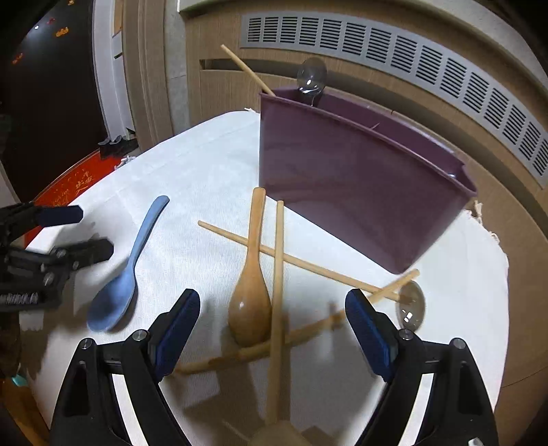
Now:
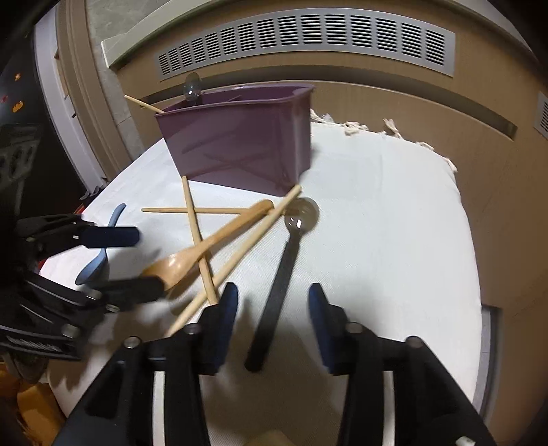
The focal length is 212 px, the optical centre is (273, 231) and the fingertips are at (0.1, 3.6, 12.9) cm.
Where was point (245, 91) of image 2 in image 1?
[391, 122]
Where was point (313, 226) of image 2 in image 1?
[420, 325]
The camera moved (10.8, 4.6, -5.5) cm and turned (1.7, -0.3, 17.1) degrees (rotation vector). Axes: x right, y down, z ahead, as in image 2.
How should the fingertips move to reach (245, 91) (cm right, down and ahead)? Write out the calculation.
In image 1: (391, 122)
Lens distortion: too large to triangulate
Depth ≈ 21.5 cm
Right of the camera ≈ -3.4 cm
Down from the camera ≈ -17.2 cm
From the fingertips = (right, down, depth) - fingertips = (-3.4, -17.2, 21.5) - (0.1, 3.6, 12.9) = (-3.5, -20.8, 8.6) cm
If I closed now, would that point be between the fingertips? no
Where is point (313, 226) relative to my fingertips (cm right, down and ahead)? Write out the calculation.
In image 1: (420, 325)
Lens distortion: too large to triangulate
Depth ≈ 19.0 cm
Right of the camera = (x - centre x) × depth / focal length = (313 - 273) × 19.0 / 212 = 3.6 cm
Down from the camera = (y - centre y) × depth / focal length = (226 - 231) × 19.0 / 212 = -0.4 cm
From the fingertips = (right, down, depth) - fingertips = (3.6, -0.4, 19.0) - (0.1, 3.6, 12.9) = (3.5, -4.0, 6.1) cm
If I closed now, would that point be between the fingertips? no
